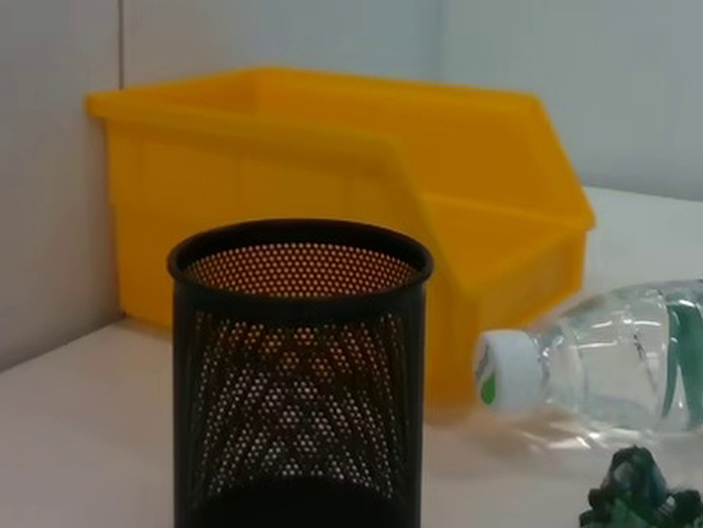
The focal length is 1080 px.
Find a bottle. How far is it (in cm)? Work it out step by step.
Pixel: (670, 358)
Edge pixels: (683, 281), (696, 429)
Apparent size = √((696 − 683)² + (429 − 281)²) = 149 px
Real size ≈ 5.9 cm
Depth = focal length × real size / apparent size = 1080 × 5.9 / 149 = 42.8 cm
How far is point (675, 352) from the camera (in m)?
0.43
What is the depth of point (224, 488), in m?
0.32
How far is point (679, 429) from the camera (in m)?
0.43
